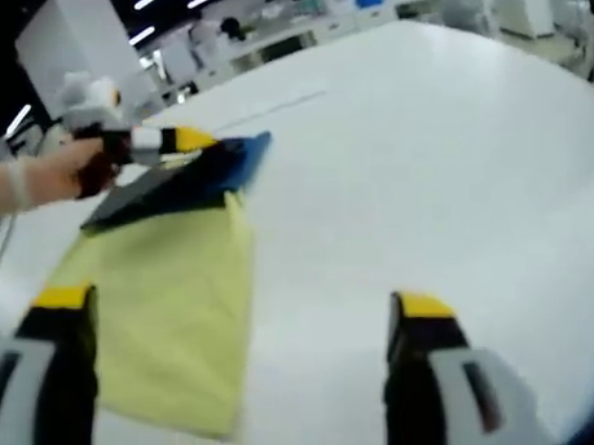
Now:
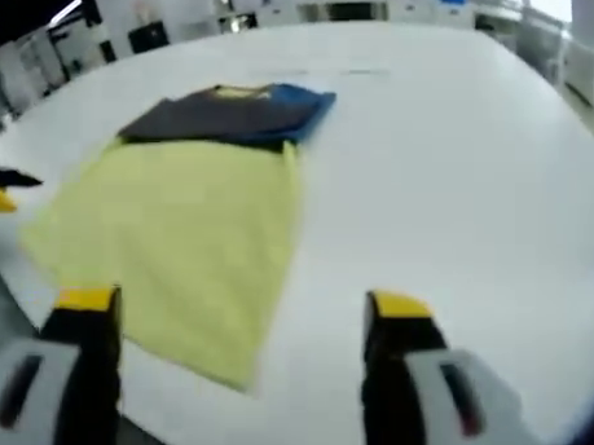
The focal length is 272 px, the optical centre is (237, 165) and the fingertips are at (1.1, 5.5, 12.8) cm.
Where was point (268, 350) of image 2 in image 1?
[244, 394]
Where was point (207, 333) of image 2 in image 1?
[182, 390]
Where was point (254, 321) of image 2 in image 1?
[226, 370]
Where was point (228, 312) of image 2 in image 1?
[200, 367]
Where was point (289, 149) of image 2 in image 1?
[231, 198]
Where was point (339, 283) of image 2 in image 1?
[309, 310]
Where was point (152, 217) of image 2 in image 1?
[119, 297]
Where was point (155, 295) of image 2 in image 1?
[132, 367]
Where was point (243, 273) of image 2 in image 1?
[208, 328]
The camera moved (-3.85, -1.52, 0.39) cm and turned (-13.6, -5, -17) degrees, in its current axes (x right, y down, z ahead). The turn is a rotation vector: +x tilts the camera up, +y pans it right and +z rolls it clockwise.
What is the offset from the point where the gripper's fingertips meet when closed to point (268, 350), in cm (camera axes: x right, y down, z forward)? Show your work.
Same point in image 1: (244, 394)
Lens distortion: too large to triangulate
Depth by eye ≈ 14.3 cm
Right of the camera ≈ 2.0 cm
Down from the camera ≈ 11.8 cm
Offset = (right, down, depth) − fingertips = (2.0, 11.8, 14.3) − (1.1, 5.5, 12.8) = (0.9, 6.3, 1.5) cm
Between the fingers? no
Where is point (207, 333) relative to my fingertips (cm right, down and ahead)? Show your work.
Same point in image 1: (182, 390)
Lens distortion: too large to triangulate
Depth by eye ≈ 15.9 cm
Right of the camera ≈ -2.1 cm
Down from the camera ≈ 11.5 cm
Offset = (right, down, depth) − fingertips = (-2.1, 11.5, 15.9) − (1.1, 5.5, 12.8) = (-3.2, 6.0, 3.1) cm
Between the fingers? no
